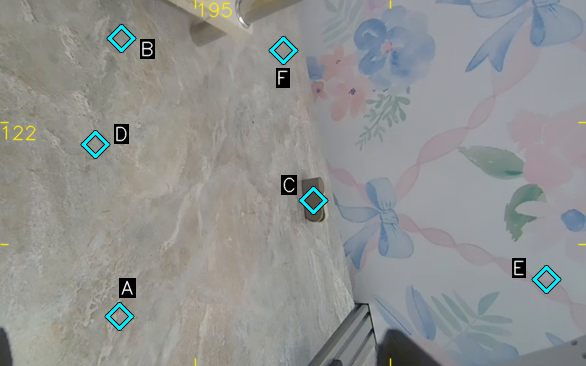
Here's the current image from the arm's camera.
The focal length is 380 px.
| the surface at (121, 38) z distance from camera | 0.32 m |
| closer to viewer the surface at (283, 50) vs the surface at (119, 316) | the surface at (119, 316) |
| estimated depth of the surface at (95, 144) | 0.28 m |
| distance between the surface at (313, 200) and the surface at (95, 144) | 0.41 m |
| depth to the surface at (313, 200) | 0.64 m |
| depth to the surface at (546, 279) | 0.74 m |
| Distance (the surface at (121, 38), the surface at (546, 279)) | 0.72 m |
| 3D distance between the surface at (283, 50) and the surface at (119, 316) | 0.51 m |
